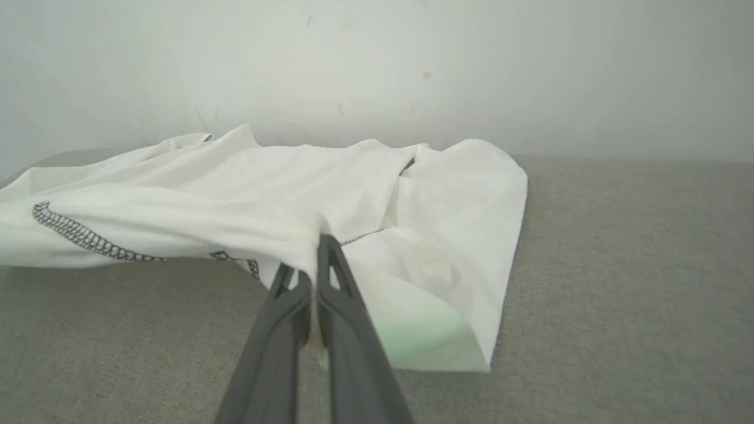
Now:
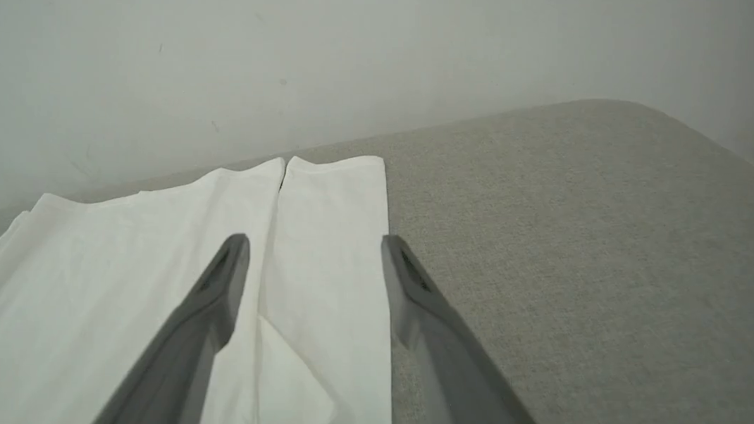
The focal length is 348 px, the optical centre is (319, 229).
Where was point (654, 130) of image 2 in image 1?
out of view
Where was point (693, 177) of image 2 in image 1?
out of view
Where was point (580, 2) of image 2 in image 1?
out of view
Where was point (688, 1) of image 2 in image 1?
out of view
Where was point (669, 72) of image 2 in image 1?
out of view
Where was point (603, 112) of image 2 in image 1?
out of view
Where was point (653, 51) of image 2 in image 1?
out of view
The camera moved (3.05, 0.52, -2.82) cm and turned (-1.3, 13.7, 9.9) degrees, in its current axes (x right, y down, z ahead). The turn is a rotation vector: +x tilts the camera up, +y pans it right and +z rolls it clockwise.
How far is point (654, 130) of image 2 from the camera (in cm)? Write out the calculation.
Match in image 1: out of view, so can't triangulate
Depth ≈ 31.7 cm
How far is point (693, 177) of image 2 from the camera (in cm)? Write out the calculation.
Match in image 1: out of view, so can't triangulate
Depth ≈ 26.3 cm
